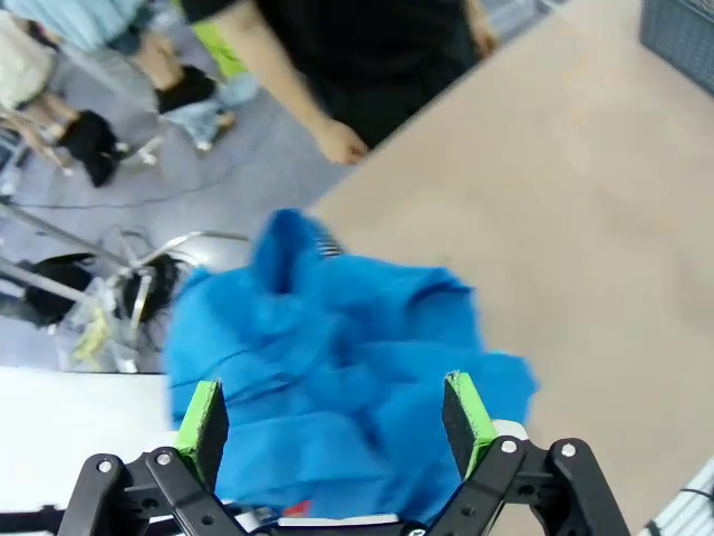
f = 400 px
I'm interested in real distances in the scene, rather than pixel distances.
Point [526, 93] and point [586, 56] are 13 cm apart.
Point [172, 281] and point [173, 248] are 19 cm apart.
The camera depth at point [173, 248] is 187 cm.
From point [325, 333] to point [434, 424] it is 10 cm.
